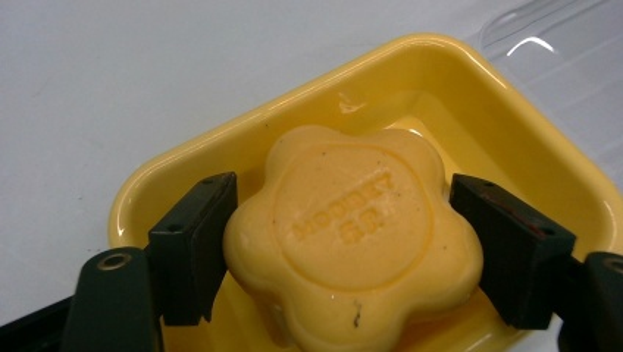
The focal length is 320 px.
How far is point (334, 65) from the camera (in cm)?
15.3
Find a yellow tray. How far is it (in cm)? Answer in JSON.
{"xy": [422, 85], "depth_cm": 12.0}
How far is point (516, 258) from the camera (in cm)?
6.8
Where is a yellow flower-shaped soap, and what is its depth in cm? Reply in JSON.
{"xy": [353, 253], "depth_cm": 7.3}
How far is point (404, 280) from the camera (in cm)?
7.1
